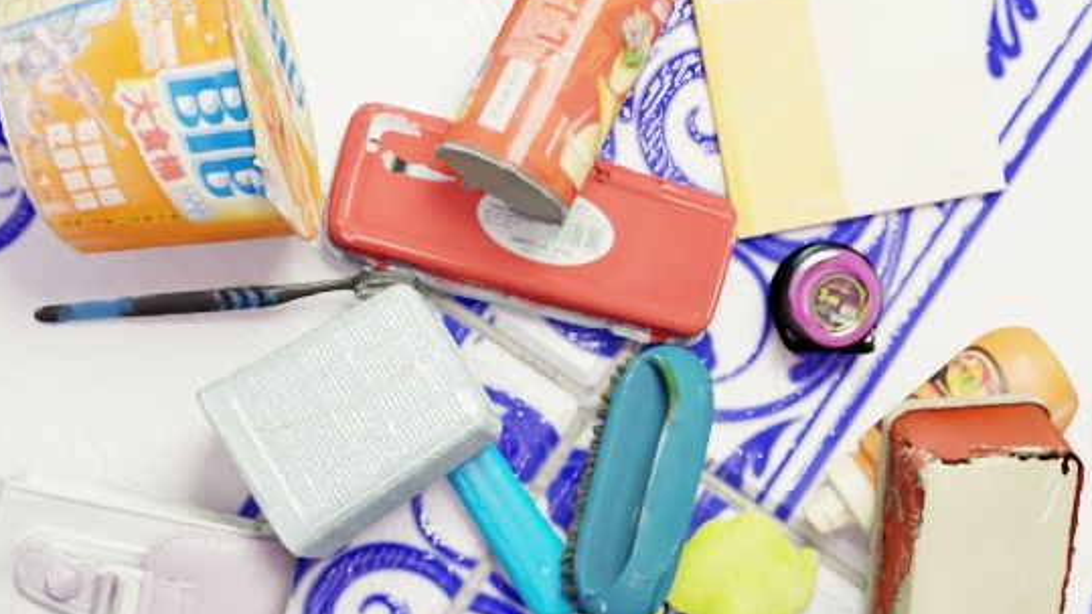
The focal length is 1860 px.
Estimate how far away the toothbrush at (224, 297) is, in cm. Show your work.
Edges: (34, 319), (411, 280)
Physical span across the view ≈ 18.4 cm
Span in pixels = √((411 - 34)² + (319 - 280)²) = 379 px
Depth = focal length × physical span / span in pixels = 1860 × 18.4 / 379 = 90.3 cm
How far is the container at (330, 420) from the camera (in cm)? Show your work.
Edges: (243, 483), (461, 360)
Physical span across the view ≈ 11.9 cm
Span in pixels = √((461 - 243)² + (483 - 360)²) = 250 px
Depth = focal length × physical span / span in pixels = 1860 × 11.9 / 250 = 88.5 cm
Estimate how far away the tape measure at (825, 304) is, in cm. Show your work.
Edges: (768, 297), (883, 297)
Physical span across the view ≈ 5.9 cm
Span in pixels = 883 - 768 = 115 px
Depth = focal length × physical span / span in pixels = 1860 × 5.9 / 115 = 95.4 cm
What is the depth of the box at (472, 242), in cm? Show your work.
Edges: (332, 172), (726, 277)
Physical span across the view ≈ 20.3 cm
Span in pixels = √((726 - 332)² + (277 - 172)²) = 408 px
Depth = focal length × physical span / span in pixels = 1860 × 20.3 / 408 = 92.5 cm
